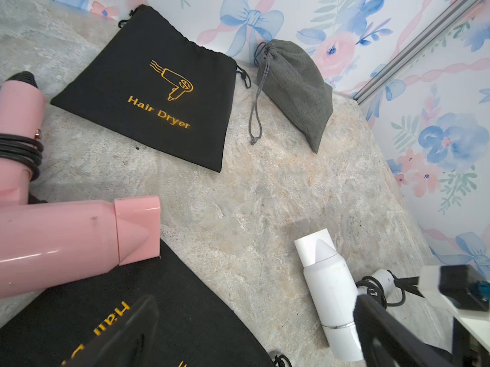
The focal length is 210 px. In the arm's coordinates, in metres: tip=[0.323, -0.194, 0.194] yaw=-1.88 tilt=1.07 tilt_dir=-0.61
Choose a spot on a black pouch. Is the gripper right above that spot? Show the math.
Black pouch: pixel (155, 87)
Spot straight below the gripper: (181, 309)
Error right in the picture ≈ -0.092 m
Error up in the picture ≈ 0.288 m
Picture right, in the arm's axes = (cos(yaw), sin(yaw)) = (cos(-1.88), sin(-1.88)) = (-0.304, -0.953)
Picture up, in the arm's axes = (-sin(yaw), cos(yaw)) = (0.953, -0.304)
Move = error right × picture right + error up × picture up = -0.092 × (-0.304, -0.953) + 0.288 × (0.953, -0.304) = (0.302, 0.000) m
Target = tip + move = (0.323, -0.194) + (0.302, 0.000) = (0.625, -0.194) m
Length of the move = √(0.302² + 0.000²) = 0.302 m
Lined up (within 0.02 m)? 0.302 ≥ 0.02, so no
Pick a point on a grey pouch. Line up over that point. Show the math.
Grey pouch: pixel (290, 79)
Spot straight below the gripper: (181, 309)
Error right in the picture ≈ 0.128 m
Error up in the picture ≈ 0.368 m
Picture right, in the arm's axes = (cos(yaw), sin(yaw)) = (cos(-1.88), sin(-1.88)) = (-0.304, -0.953)
Picture up, in the arm's axes = (-sin(yaw), cos(yaw)) = (0.953, -0.304)
Move = error right × picture right + error up × picture up = 0.128 × (-0.304, -0.953) + 0.368 × (0.953, -0.304) = (0.312, -0.234) m
Target = tip + move = (0.323, -0.194) + (0.312, -0.234) = (0.635, -0.428) m
Length of the move = √(0.312² + (-0.234)²) = 0.390 m
Lined up to begin with (within 0.02 m)? 0.390 ≥ 0.02, so no
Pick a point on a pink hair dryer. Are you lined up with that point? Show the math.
Pink hair dryer: pixel (39, 246)
Spot straight below the gripper: (181, 309)
Error right in the picture ≈ -0.120 m
Error up in the picture ≈ 0.037 m
Picture right, in the arm's axes = (cos(yaw), sin(yaw)) = (cos(-1.88), sin(-1.88)) = (-0.304, -0.953)
Picture up, in the arm's axes = (-sin(yaw), cos(yaw)) = (0.953, -0.304)
Move = error right × picture right + error up × picture up = -0.120 × (-0.304, -0.953) + 0.037 × (0.953, -0.304) = (0.072, 0.103) m
Target = tip + move = (0.323, -0.194) + (0.072, 0.103) = (0.395, -0.091) m
Length of the move = √(0.072² + 0.103²) = 0.126 m
Lined up (within 0.02 m)? 0.126 ≥ 0.02, so no
